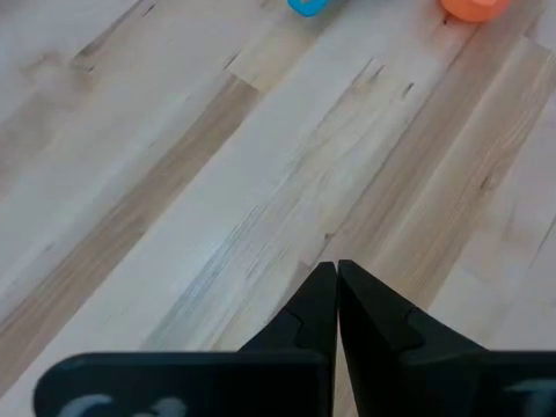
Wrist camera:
Operator: whats closer to the camera pixel <516, 31> or pixel <155, 272>
A: pixel <516, 31> B: pixel <155, 272>
Robot: B: pixel <155, 272>
Operator: Pixel <225, 217>: less than 40cm from camera?
A: No B: Yes
Robot: B: Yes
Operator: Can you tell how far pixel <341, 78> is from the camera?
A: 28.1cm B: 6.6cm C: 58.2cm D: 13.6cm
Robot: A: 28.1cm
Operator: Give me the range from the camera to pixel <119, 244>.
A: 24.3cm B: 11.9cm
Robot: A: 24.3cm
Operator: Tell me the distance between the camera and pixel <489, 202>.
A: 11.6cm B: 25.3cm
Robot: B: 25.3cm
Operator: Please report the distance between the lens and pixel <324, 180>.
A: 25.7cm B: 44.2cm
Robot: A: 25.7cm
Operator: distance from pixel <489, 202> to pixel <324, 180>?
A: 3.8cm B: 11.7cm C: 6.6cm
Robot: B: 11.7cm
Operator: What's the straight distance from pixel <155, 272> over to pixel <341, 78>?
A: 19.1cm B: 9.0cm C: 85.9cm D: 40.5cm
Robot: A: 19.1cm
